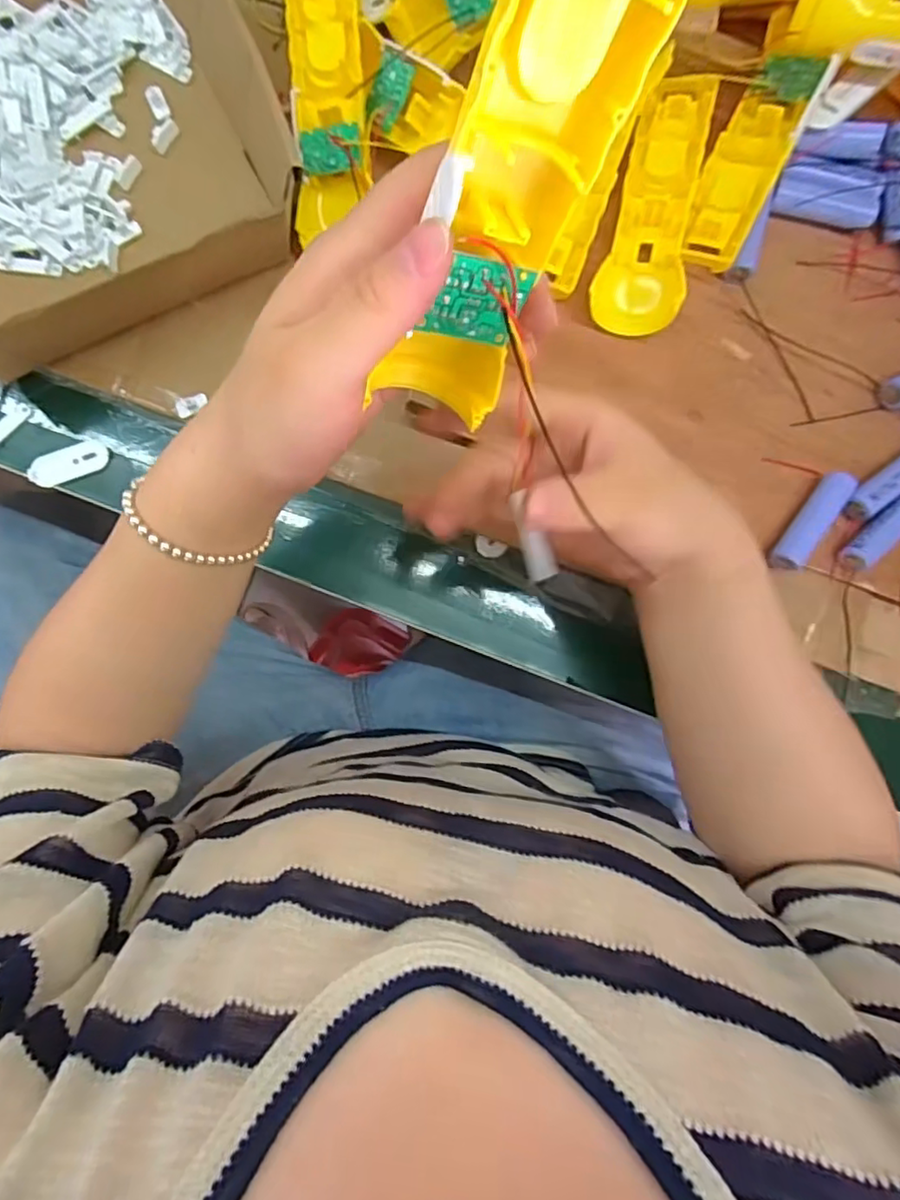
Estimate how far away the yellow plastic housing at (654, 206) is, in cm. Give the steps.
Opposite edges: (701, 74), (624, 338)
Real size ≈ 17.0 cm
Size in the image = √((701 − 624)² + (338 − 74)²) = 275 px
Focal length ≈ 610 px
Depth = focal length × real size / size in the image = 610 × 17.0 / 275 = 37.7 cm
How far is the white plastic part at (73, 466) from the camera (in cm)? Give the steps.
Opposite edges: (28, 480), (109, 449)
Real size ≈ 5.6 cm
Size in the image = √((109 − 28)² + (480 − 449)²) = 87 px
Depth = focal length × real size / size in the image = 610 × 5.6 / 87 = 39.3 cm
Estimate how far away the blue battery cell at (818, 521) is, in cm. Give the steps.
Opposite edges: (846, 473), (780, 568)
Real size ≈ 7.1 cm
Size in the image = √((846 − 780)² + (568 − 473)²) = 116 px
Depth = focal length × real size / size in the image = 610 × 7.1 / 116 = 37.3 cm
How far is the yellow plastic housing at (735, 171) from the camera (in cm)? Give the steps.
Opposite edges: (776, 102), (694, 265)
Real size ≈ 11.1 cm
Size in the image = √((776 − 694)² + (265 − 102)²) = 182 px
Depth = focal length × real size / size in the image = 610 × 11.1 / 182 = 37.2 cm
